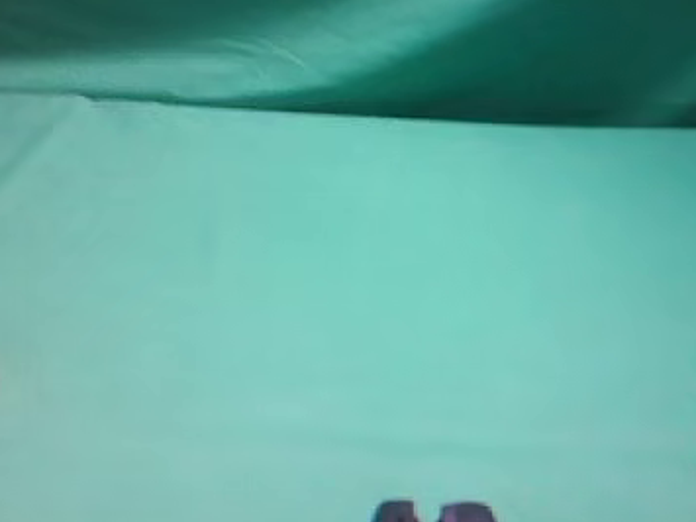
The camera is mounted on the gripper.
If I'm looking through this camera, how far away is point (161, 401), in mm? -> Maybe 454 millimetres.
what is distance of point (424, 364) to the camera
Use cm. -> I'd estimate 47.8 centimetres.
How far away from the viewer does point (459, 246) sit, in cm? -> Somewhere near 57.3 centimetres.
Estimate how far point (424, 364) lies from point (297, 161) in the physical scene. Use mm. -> I get 235 millimetres.
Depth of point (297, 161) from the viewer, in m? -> It's 0.667 metres away.
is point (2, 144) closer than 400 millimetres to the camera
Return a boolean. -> false
